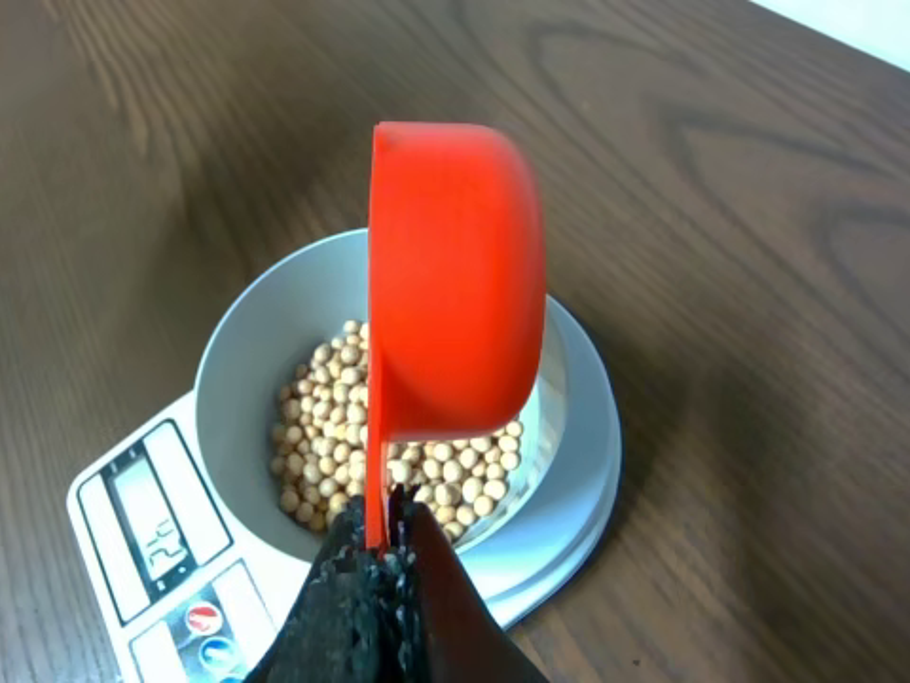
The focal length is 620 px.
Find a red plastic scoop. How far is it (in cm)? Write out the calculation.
Pixel: (454, 211)
Edges: (372, 335), (541, 337)
Apparent size = √((541 - 372)² + (337 - 335)²) = 169 px
Real size ≈ 2.8 cm
Distance = focal length · real size / apparent size = 620 · 2.8 / 169 = 10.3 cm
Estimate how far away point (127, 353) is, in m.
0.325
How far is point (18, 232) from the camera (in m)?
0.393
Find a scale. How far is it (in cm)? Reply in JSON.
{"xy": [196, 587], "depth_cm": 23.7}
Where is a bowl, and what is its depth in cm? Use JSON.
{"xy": [289, 312], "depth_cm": 23.3}
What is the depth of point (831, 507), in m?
0.224
